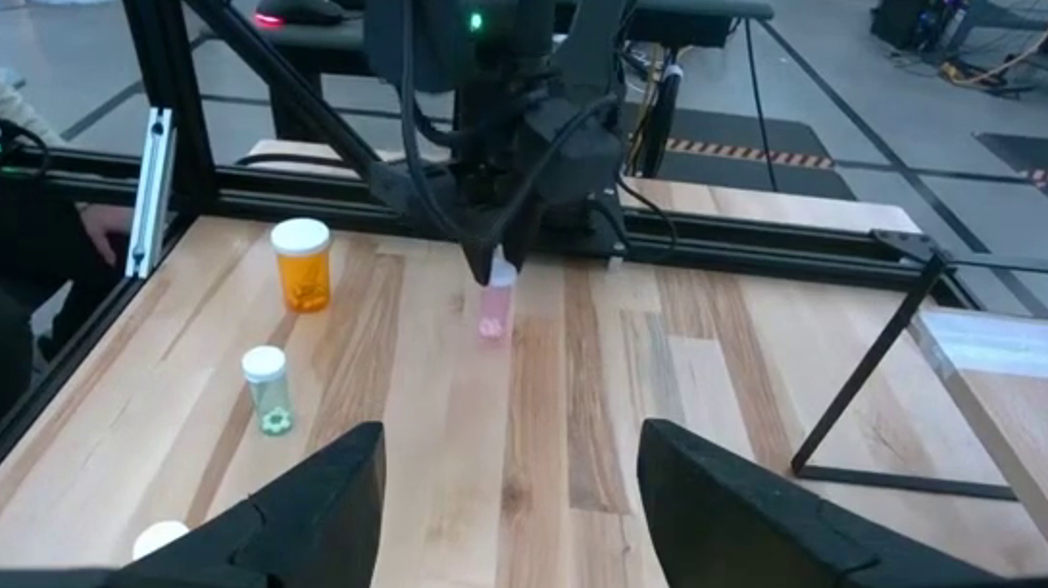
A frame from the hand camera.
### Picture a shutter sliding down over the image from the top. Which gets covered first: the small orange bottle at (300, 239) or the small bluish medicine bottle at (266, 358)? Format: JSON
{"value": "the small orange bottle"}

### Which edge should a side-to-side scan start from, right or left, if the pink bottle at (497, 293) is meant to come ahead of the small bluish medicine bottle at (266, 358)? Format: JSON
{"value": "right"}

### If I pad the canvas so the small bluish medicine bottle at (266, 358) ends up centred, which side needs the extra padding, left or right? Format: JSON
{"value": "left"}

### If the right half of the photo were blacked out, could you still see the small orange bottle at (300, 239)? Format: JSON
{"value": "yes"}

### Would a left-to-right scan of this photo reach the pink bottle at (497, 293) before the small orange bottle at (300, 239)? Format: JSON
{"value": "no"}

